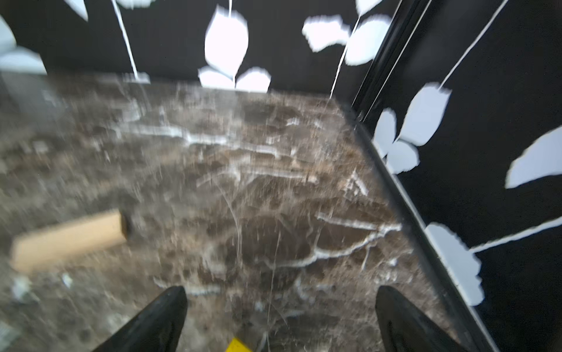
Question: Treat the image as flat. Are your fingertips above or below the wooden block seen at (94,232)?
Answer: In the image, the fingertips are below the wooden block seen at (94,232).

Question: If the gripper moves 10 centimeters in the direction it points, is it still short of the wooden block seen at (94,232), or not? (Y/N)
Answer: N

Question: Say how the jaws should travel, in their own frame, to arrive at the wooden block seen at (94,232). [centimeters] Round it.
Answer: Move the gripper 17 centimeters left, 3 centimeters down and 8 centimeters forward.

